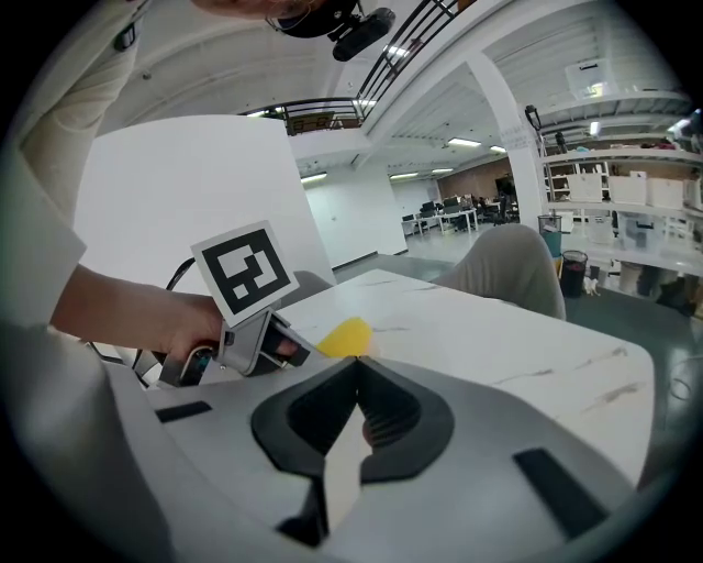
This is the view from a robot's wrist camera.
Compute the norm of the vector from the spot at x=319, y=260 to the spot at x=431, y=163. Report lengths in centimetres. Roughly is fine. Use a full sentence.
The 3D distance between the spot at x=319, y=260 and the spot at x=431, y=163 comes to 585 cm.

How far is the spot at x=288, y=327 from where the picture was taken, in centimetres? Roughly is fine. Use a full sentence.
Looking through the camera, the spot at x=288, y=327 is about 14 cm away.

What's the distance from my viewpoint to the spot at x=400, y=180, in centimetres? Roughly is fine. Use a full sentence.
The depth of the spot at x=400, y=180 is 508 cm.

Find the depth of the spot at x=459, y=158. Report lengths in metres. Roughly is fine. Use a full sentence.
The camera sees the spot at x=459, y=158 at a depth of 4.59 m.

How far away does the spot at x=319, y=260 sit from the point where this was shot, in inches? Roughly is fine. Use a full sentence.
The z-distance from the camera to the spot at x=319, y=260 is 52 in.

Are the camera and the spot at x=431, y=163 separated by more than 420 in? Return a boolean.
false

